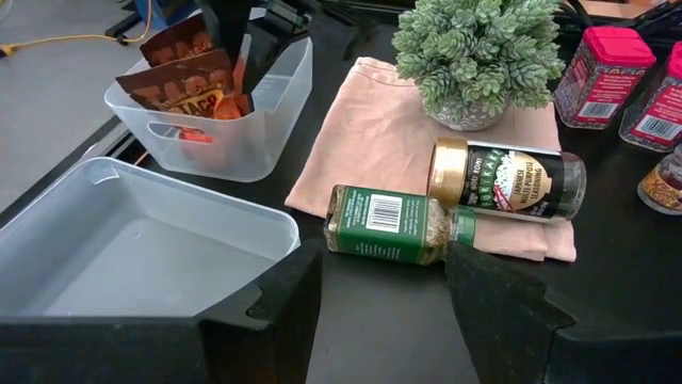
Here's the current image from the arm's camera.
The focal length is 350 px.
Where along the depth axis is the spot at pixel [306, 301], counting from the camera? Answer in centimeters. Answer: 8.2 cm
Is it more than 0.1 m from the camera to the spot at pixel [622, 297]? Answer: yes
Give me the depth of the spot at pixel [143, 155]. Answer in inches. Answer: 14.0 in
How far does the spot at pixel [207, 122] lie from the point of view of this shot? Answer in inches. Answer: 10.8 in
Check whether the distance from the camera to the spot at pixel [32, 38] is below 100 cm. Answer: no
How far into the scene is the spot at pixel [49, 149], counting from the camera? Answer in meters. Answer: 1.620 m
